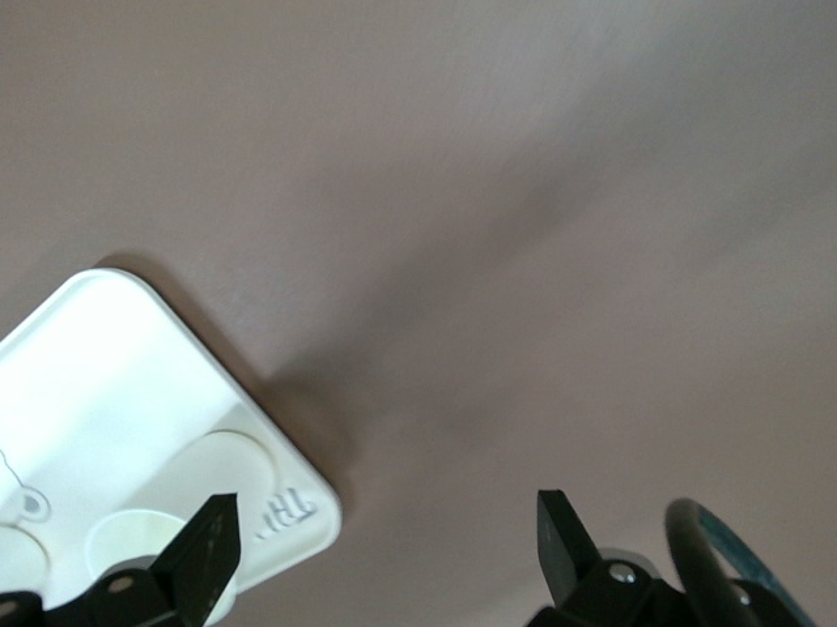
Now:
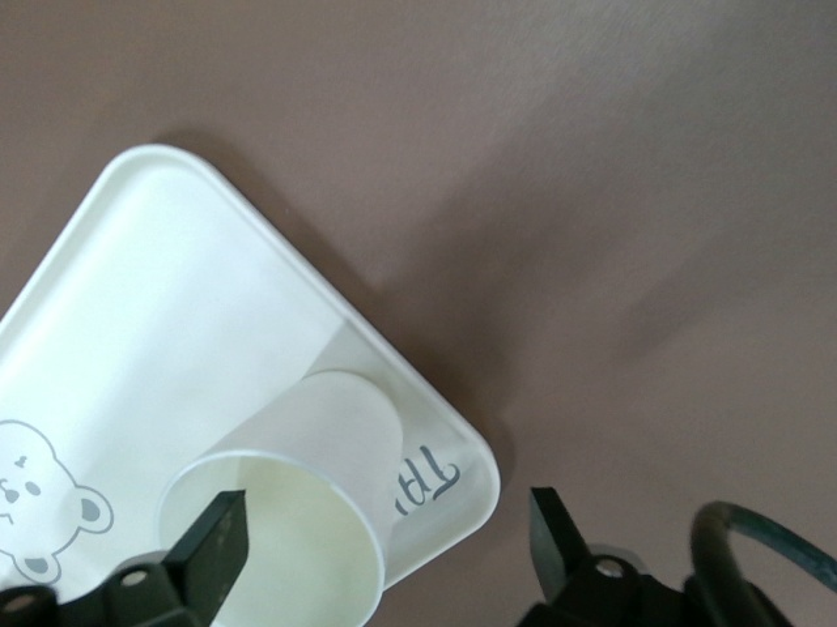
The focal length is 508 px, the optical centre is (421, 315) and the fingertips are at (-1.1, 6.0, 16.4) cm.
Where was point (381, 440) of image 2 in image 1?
[257, 483]
